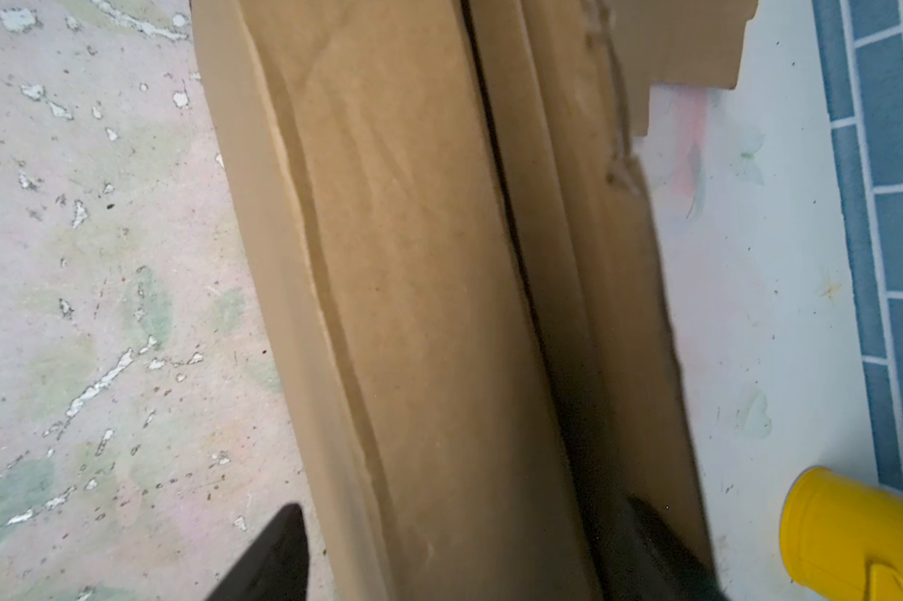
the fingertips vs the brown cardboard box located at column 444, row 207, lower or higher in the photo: Lower.
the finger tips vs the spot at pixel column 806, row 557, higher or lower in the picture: Higher.
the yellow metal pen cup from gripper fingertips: 42 centimetres.
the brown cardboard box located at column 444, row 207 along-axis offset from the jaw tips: 3 centimetres.
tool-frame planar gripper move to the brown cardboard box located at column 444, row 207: Left: 0 centimetres, then up: 5 centimetres.
